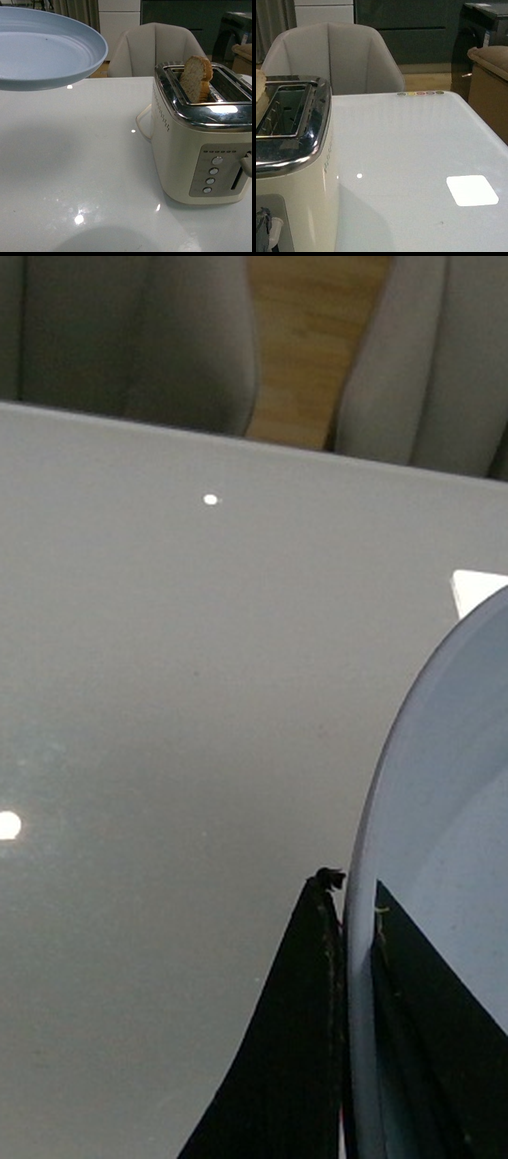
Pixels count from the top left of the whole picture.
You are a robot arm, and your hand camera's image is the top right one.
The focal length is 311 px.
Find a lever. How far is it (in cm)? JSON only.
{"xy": [275, 243], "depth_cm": 25.5}
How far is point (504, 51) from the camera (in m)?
1.543
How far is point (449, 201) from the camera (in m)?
0.496
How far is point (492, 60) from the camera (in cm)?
155.2
